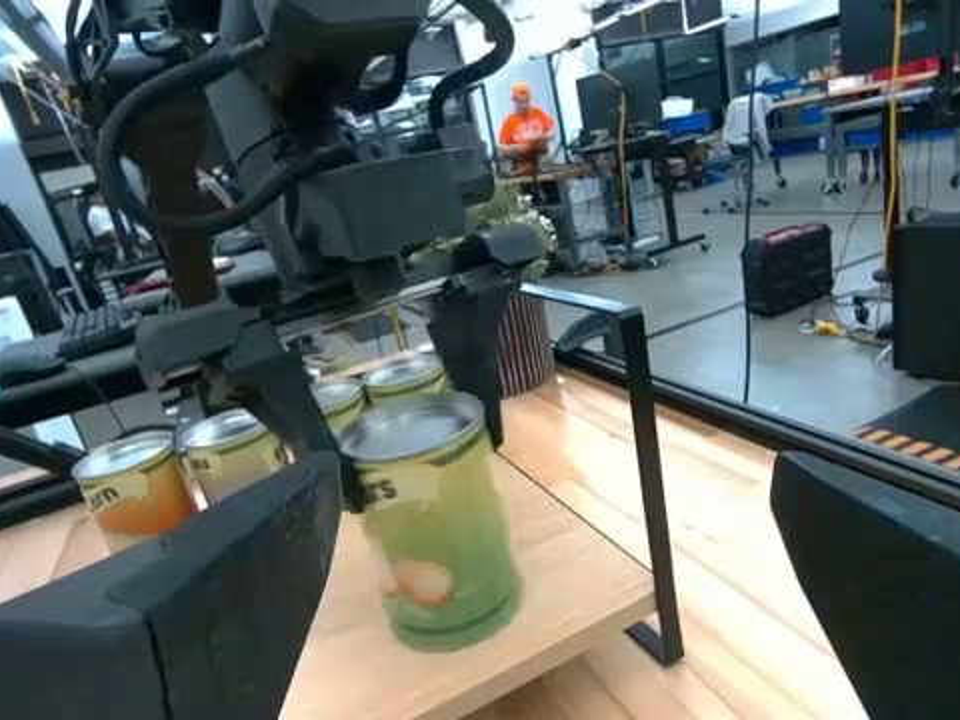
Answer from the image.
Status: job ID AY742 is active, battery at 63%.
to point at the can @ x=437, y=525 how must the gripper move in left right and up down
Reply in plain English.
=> In the plane at right angles to the fingers, the tool must move to align with the can @ x=437, y=525 by 3.9 cm to the left and 10.6 cm down.
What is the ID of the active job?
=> AY742
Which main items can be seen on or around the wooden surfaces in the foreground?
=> Labelled cans, robot grippers, a small wooden shelf, a potted plant
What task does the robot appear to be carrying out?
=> The robot seems to be handling labelled cans on a small wooden shelf.
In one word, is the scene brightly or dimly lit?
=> Brightly
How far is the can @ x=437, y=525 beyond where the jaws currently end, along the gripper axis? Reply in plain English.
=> The gripper's remaining advance to be level with the can @ x=437, y=525 is 13.9 cm.
